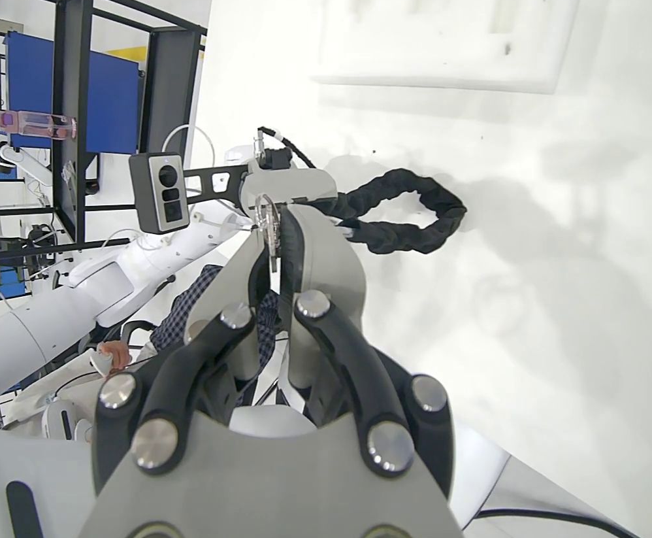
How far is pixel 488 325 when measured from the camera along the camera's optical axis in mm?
402

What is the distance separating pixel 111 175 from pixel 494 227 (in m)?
2.906

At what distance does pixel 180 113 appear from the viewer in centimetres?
102.6

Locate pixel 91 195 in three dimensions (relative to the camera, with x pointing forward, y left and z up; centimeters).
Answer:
(261.9, 223.1, 67.6)

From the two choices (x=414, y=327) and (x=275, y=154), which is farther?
(x=414, y=327)

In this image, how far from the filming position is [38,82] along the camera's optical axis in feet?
4.304

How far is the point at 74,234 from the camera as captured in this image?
3.067 feet

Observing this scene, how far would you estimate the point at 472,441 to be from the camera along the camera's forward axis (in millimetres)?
719

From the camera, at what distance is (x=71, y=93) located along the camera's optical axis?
2.547 ft

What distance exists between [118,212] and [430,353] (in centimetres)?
267.5

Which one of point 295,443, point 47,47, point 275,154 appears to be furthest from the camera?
point 47,47

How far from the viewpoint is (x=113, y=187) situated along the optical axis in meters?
2.345

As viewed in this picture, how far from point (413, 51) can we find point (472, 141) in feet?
0.418

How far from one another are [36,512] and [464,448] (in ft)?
2.448

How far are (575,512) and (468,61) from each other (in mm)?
1224

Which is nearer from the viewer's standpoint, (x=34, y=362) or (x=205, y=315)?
(x=205, y=315)

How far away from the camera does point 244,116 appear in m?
0.569

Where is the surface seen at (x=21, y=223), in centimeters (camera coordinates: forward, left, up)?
(259.4, 297.8, 41.0)

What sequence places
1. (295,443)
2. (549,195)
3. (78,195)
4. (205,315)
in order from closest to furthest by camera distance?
(295,443) < (205,315) < (549,195) < (78,195)

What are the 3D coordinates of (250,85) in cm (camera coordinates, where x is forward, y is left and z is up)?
(54.3, 14.5, 34.8)

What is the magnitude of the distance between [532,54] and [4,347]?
66.0 cm

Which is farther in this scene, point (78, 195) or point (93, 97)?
point (93, 97)

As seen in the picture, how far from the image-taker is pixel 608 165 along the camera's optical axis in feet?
1.000
